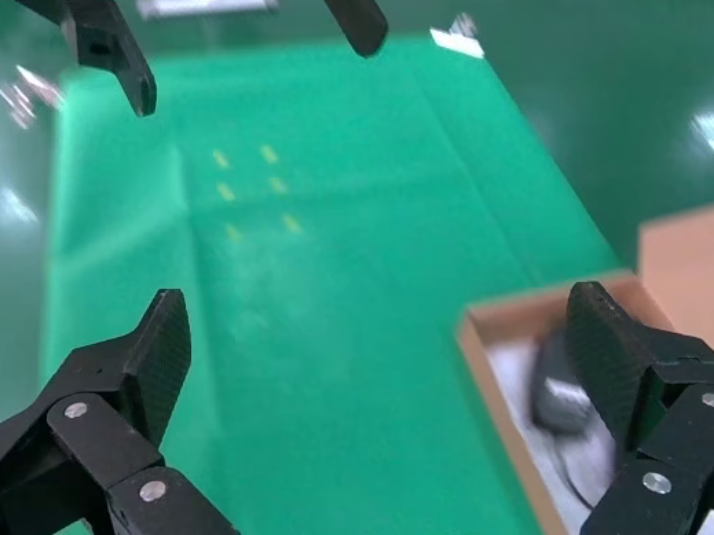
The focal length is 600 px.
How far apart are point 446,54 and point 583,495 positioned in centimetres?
66.1

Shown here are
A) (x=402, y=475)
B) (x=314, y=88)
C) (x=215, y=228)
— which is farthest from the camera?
(x=314, y=88)

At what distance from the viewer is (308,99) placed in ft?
2.670

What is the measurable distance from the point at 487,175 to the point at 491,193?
0.031 meters

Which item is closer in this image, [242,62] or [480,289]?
[480,289]

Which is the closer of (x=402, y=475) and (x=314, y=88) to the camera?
(x=402, y=475)

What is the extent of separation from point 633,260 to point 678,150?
0.234 meters

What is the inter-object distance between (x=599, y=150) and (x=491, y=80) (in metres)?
0.190

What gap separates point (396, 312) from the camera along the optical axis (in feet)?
2.006

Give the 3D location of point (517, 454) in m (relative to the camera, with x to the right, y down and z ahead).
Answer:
(0.138, 0.161, 0.518)

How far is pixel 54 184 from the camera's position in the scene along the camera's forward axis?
675 millimetres

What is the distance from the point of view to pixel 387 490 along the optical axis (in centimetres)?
49.8

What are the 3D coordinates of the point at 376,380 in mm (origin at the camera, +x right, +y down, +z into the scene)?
(18, 106, 561)

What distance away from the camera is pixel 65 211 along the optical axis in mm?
651

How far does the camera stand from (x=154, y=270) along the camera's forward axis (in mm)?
613

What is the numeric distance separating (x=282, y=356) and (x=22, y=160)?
0.409m

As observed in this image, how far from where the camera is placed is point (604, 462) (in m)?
0.527

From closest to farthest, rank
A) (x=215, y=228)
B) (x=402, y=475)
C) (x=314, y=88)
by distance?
(x=402, y=475) < (x=215, y=228) < (x=314, y=88)

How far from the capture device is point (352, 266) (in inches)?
25.31

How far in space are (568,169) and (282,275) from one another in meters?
0.400

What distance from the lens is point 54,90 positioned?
77.9 centimetres

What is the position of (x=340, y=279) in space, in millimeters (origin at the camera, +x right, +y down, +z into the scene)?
(-18, 13, 631)
